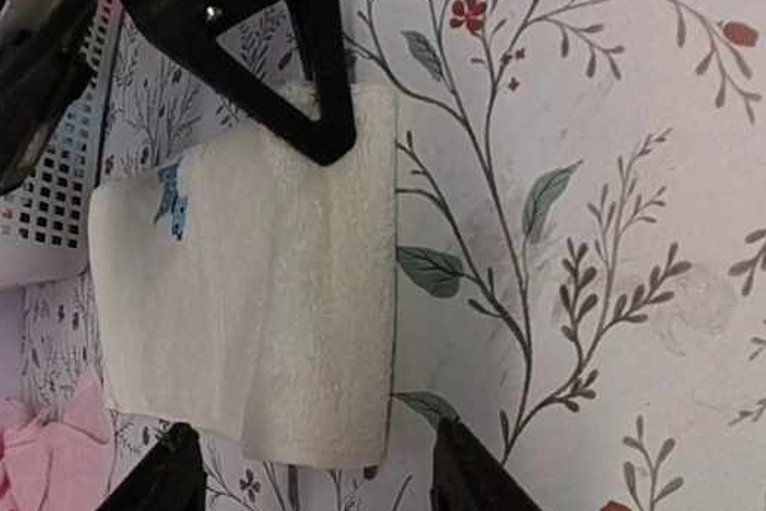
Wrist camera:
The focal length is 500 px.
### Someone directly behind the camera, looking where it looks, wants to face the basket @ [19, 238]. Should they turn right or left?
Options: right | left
left

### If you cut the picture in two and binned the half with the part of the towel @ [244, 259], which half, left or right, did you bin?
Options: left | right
left

